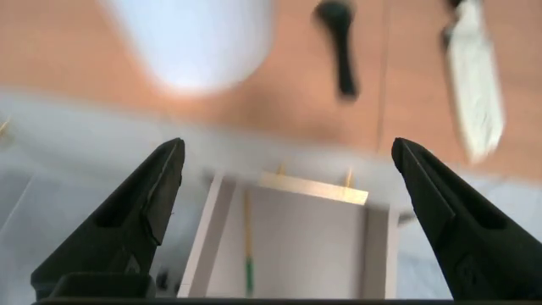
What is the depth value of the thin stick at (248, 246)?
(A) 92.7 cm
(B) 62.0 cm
(B) 62.0 cm
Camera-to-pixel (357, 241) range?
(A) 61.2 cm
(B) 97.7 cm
(A) 61.2 cm
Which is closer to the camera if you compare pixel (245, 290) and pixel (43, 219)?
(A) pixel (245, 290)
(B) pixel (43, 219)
(A) pixel (245, 290)
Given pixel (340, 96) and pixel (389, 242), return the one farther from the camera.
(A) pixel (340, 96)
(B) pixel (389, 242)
(B) pixel (389, 242)
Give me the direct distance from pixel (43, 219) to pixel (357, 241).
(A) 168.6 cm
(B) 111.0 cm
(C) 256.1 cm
(B) 111.0 cm
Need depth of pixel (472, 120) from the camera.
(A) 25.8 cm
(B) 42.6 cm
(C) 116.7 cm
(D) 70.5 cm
(A) 25.8 cm
